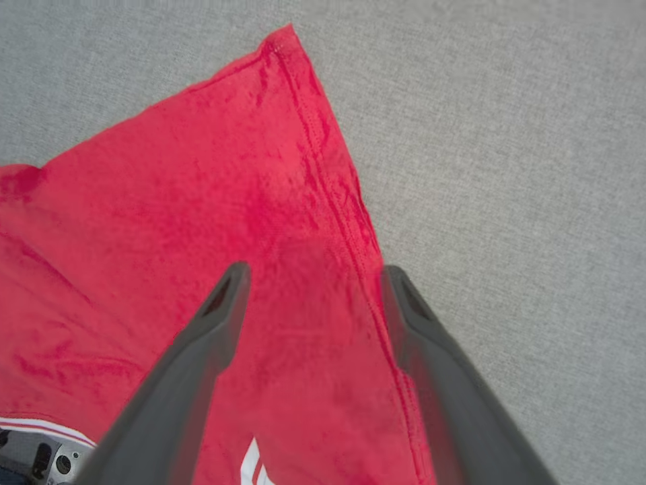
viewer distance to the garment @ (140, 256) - 199 mm
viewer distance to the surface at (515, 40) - 204 mm
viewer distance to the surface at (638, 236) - 201 mm
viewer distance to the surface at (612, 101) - 203 mm
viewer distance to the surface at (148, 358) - 195 mm
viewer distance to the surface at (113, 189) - 199 mm
